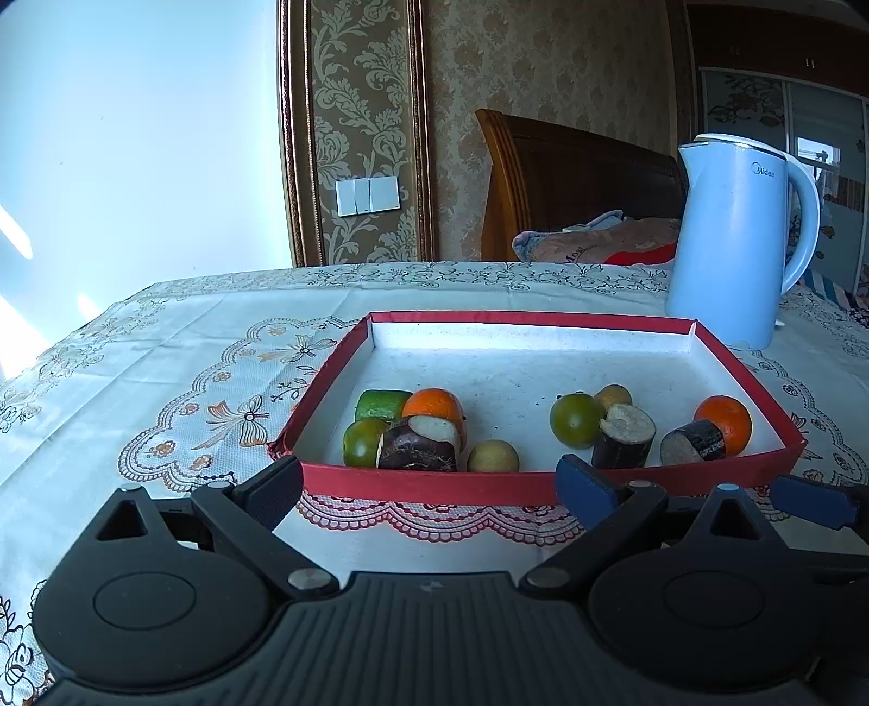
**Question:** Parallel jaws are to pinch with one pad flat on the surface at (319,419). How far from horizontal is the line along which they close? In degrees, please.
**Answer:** 31 degrees

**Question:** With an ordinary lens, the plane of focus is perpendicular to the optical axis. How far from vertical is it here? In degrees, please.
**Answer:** 27 degrees

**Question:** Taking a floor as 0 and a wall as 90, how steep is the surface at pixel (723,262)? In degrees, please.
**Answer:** 81 degrees

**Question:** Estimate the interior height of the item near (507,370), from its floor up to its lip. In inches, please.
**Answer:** 1.2 in

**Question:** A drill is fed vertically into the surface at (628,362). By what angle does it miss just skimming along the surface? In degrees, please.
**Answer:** 88 degrees

